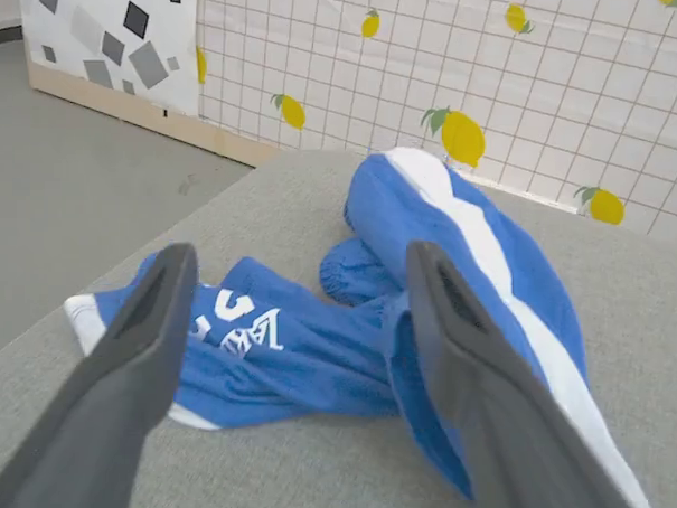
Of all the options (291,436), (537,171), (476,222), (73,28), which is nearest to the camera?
(291,436)

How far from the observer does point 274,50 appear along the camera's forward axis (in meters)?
1.020

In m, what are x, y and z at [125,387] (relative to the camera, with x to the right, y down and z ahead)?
(-0.030, 0.019, 0.075)

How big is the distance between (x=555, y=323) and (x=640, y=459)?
6.9cm

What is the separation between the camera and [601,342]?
1.065 ft

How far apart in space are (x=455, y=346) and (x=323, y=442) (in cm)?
17.4

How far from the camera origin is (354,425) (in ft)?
0.836

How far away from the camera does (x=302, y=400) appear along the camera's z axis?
250 mm

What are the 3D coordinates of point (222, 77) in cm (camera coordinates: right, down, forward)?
(-24.2, -36.9, 109.3)

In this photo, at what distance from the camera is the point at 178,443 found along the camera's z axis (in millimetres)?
235

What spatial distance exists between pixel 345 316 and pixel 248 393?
6.1cm

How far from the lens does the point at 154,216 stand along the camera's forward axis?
100.4 centimetres

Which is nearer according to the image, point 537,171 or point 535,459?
point 535,459

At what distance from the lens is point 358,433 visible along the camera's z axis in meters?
0.252

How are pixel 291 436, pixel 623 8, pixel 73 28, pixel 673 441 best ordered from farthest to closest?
pixel 73 28 > pixel 623 8 > pixel 673 441 > pixel 291 436

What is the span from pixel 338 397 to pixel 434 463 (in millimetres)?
50

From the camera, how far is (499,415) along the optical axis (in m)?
0.076

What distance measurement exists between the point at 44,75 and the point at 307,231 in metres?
1.249

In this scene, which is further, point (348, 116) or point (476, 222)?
point (348, 116)

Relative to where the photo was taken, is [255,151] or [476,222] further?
[255,151]

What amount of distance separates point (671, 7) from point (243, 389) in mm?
817

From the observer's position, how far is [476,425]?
0.080 meters

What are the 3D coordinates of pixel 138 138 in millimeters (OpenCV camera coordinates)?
(-480, -280, 1249)
